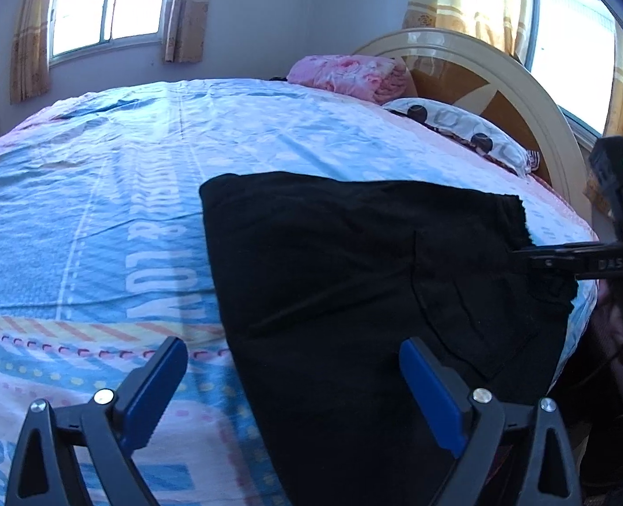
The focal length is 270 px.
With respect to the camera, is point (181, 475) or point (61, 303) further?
point (61, 303)

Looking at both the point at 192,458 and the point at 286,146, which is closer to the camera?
the point at 192,458

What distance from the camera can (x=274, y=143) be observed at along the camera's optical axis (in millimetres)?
370

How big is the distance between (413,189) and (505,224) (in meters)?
0.105

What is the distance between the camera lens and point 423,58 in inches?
43.72

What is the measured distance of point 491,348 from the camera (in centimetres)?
13.0

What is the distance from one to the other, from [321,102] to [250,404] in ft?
2.750

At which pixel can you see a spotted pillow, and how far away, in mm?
[454, 130], 797 mm

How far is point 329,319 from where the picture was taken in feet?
0.411

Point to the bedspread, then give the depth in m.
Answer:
[101, 183], 0.221 m

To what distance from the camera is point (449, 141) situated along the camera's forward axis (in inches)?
29.54

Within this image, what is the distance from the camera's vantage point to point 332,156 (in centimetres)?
36.3

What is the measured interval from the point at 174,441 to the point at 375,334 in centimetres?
10.6

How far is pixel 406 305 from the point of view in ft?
0.455

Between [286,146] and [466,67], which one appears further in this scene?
[466,67]

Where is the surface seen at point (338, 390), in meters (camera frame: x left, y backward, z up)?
(-0.012, -0.102, -0.056)

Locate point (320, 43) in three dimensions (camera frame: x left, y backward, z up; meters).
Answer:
(-0.119, -1.799, 1.793)

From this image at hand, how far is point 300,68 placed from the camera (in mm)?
1221

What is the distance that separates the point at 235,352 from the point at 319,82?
1356 mm

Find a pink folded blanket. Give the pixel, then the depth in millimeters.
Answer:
(344, 72), 1097 millimeters
